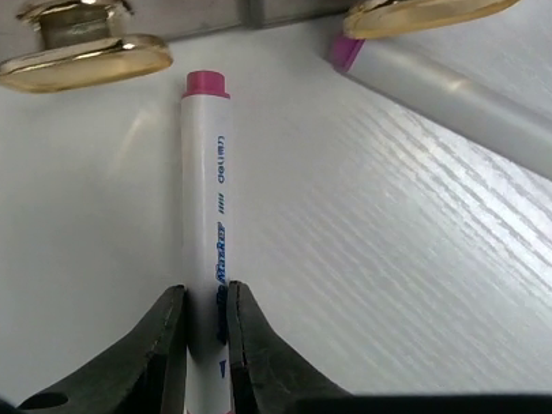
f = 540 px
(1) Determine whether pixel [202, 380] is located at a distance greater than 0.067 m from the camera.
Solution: Yes.
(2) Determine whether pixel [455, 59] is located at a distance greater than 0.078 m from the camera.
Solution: Yes.
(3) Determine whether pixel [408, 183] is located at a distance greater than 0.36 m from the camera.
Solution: No.
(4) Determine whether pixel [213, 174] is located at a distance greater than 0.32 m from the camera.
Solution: No.
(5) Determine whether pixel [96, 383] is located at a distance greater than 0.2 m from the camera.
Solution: No.
